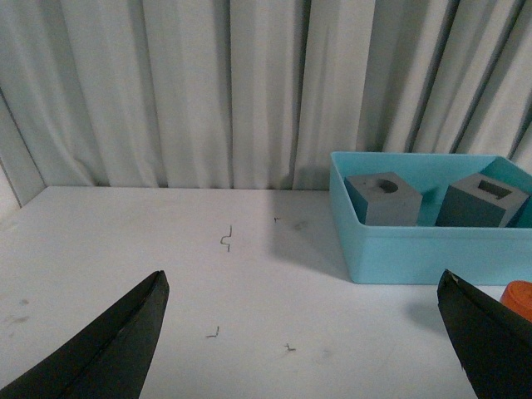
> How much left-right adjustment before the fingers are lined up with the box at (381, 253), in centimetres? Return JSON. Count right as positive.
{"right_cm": 13.8}
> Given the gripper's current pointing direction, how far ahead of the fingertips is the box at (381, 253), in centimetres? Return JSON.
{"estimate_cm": 25.6}
